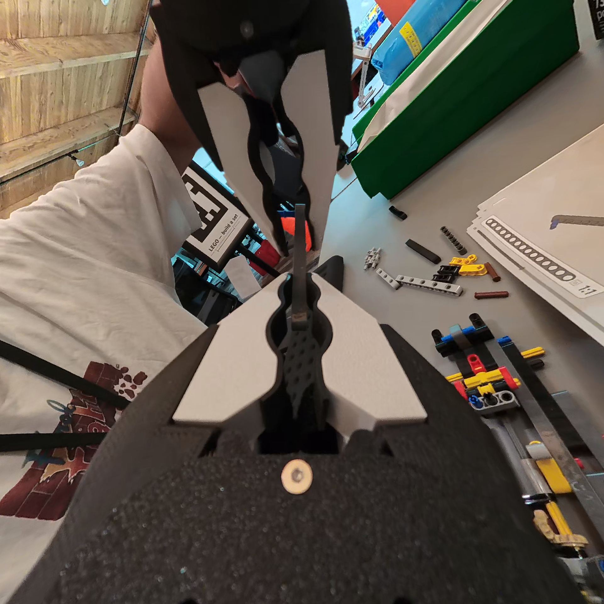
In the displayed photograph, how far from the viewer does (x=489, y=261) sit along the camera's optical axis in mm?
241

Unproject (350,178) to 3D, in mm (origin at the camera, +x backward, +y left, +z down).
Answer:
(-708, -137, -346)

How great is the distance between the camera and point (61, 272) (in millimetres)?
320

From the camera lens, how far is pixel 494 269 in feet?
0.747

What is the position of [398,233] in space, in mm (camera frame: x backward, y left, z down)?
(-382, -145, -103)

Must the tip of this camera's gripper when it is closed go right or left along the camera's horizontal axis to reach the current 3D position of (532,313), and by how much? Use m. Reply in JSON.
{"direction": "right", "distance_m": 0.173}

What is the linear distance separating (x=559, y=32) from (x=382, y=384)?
48.2cm

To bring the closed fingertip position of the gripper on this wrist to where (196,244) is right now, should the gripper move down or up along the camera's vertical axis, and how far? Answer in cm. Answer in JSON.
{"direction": "up", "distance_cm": 15.4}

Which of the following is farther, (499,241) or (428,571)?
(499,241)

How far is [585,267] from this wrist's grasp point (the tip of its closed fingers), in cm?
19.4

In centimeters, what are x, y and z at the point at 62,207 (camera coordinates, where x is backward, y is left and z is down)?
(-33.5, 31.7, -12.5)

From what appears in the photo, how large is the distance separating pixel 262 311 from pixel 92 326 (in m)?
0.322

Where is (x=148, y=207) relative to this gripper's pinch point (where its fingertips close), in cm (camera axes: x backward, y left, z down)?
(-22.3, 22.7, -12.5)

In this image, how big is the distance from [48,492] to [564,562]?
37.0cm

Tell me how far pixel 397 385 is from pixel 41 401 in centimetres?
35.3

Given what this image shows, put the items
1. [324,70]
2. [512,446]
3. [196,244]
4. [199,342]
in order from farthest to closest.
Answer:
[196,244] → [512,446] → [324,70] → [199,342]

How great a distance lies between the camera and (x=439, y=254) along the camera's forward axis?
29.4 centimetres

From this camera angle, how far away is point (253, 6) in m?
0.113

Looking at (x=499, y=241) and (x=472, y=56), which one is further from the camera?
(x=472, y=56)

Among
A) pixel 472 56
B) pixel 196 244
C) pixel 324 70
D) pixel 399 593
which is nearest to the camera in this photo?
pixel 399 593

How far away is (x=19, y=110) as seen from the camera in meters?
3.071

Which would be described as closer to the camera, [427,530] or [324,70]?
[427,530]

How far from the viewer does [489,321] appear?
0.209 meters

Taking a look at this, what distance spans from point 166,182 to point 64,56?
4486 millimetres

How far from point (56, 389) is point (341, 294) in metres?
0.334

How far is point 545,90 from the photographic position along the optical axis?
312 mm

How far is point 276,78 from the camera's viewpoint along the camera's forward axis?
0.469 ft
